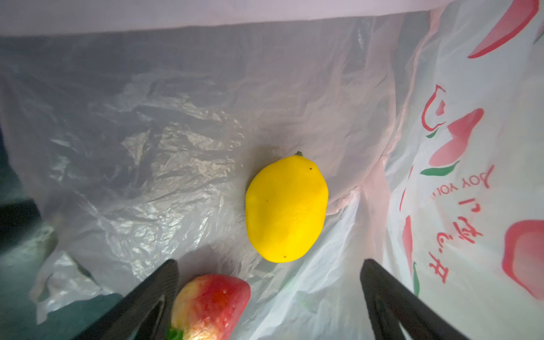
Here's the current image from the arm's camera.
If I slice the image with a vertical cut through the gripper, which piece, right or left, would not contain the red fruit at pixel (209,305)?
Right
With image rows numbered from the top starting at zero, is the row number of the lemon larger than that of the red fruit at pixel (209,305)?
No
